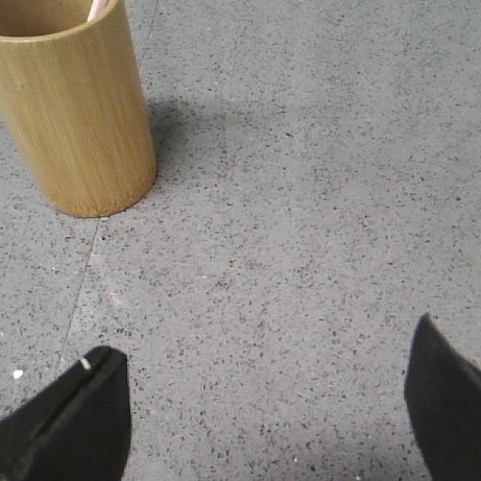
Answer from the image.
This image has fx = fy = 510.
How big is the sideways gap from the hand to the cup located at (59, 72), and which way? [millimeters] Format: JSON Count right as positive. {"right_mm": -97}
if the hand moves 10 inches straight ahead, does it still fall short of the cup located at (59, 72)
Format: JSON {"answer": false}
